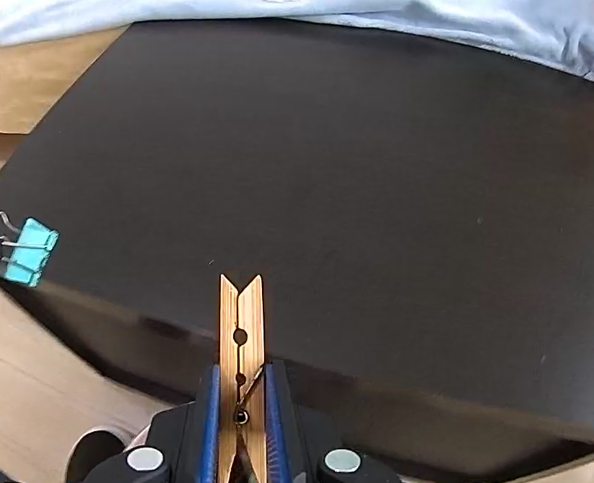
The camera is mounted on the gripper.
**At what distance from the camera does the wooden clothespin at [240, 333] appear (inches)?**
4.7 inches

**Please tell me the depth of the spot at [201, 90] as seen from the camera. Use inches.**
16.0 inches

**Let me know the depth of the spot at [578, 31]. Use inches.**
15.0 inches

